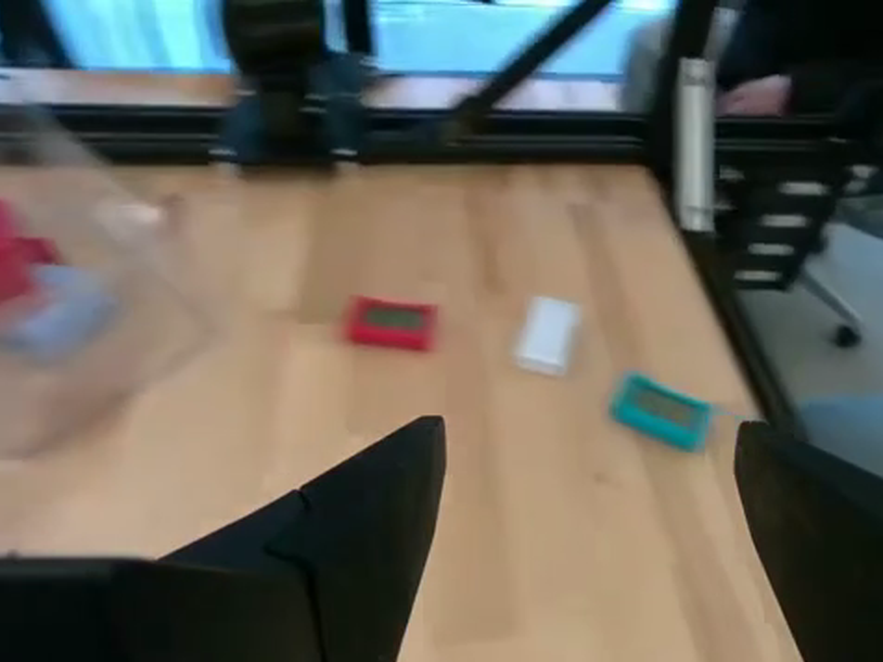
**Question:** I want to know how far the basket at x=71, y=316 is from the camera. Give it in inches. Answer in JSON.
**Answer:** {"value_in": 15.9}

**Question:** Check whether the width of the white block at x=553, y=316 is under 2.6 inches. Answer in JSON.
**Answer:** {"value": true}

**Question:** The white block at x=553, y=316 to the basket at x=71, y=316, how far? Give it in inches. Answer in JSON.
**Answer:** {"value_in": 13.1}

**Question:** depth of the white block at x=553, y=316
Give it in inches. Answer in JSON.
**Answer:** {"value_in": 17.8}

